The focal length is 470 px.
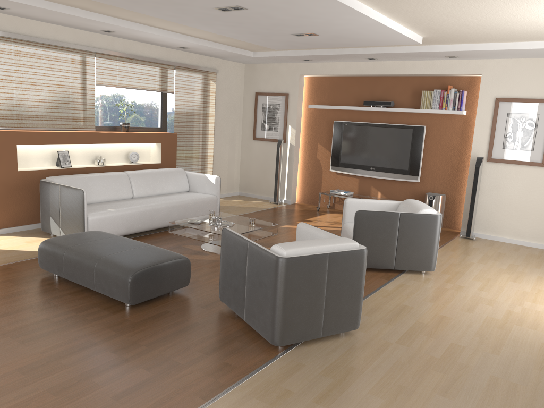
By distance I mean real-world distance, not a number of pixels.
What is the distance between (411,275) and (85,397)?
3.43 meters

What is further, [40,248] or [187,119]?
[187,119]

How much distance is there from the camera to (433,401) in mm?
2671

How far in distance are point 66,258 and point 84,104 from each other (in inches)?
119

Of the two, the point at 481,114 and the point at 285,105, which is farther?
the point at 285,105

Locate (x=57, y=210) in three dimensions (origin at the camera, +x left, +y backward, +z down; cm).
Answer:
(245, -536, 8)

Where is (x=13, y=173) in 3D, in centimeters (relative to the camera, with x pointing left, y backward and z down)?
(306, -558, -36)

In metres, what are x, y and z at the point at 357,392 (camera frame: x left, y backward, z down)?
(-0.49, -2.72, 1.09)

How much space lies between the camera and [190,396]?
2.59 meters

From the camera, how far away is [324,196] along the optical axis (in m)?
8.54

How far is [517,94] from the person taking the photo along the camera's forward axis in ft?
20.9

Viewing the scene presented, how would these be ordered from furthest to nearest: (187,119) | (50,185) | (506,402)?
(187,119), (50,185), (506,402)

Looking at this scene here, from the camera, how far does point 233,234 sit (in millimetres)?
3565

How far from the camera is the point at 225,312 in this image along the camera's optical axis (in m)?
3.71

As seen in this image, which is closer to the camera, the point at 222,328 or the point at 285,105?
the point at 222,328

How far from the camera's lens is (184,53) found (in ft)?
25.0

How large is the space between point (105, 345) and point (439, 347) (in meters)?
2.29

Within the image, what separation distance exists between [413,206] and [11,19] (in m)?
5.00

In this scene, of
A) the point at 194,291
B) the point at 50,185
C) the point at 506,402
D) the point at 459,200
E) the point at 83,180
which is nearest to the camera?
the point at 506,402

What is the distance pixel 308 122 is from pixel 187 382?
6456 mm

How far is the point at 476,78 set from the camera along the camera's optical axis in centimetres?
687

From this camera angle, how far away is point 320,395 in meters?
2.67

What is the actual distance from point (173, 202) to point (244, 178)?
125 inches
